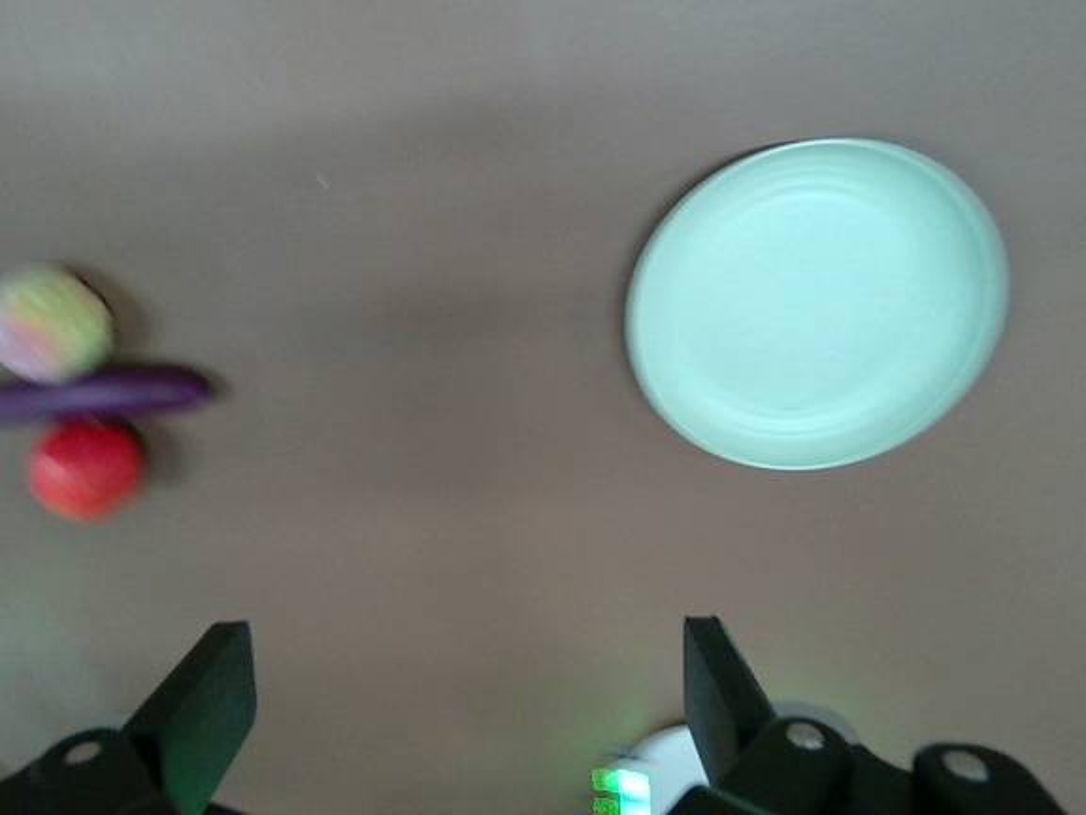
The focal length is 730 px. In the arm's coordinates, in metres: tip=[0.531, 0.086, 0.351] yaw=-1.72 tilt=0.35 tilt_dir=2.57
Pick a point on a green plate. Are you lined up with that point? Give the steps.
Green plate: pixel (817, 306)
Going straight down, the gripper lands at: (573, 231)
Error right in the image ≈ 0.163 m
Error up in the image ≈ -0.045 m
Image right, in the arm's axes = (cos(yaw), sin(yaw)) = (cos(-1.72), sin(-1.72)) = (-0.149, -0.989)
Image up, in the arm's axes = (-sin(yaw), cos(yaw)) = (0.989, -0.149)
Move = error right · image right + error up · image up = 0.163 · (-0.149, -0.989) + (-0.045) · (0.989, -0.149) = (-0.069, -0.155) m
Target = tip + move = (0.531, 0.086) + (-0.069, -0.155) = (0.462, -0.069) m
Distance to move = √((-0.069)² + (-0.155)²) = 0.170 m
Lined up (within 0.02 m)? 0.170 ≥ 0.02, so no
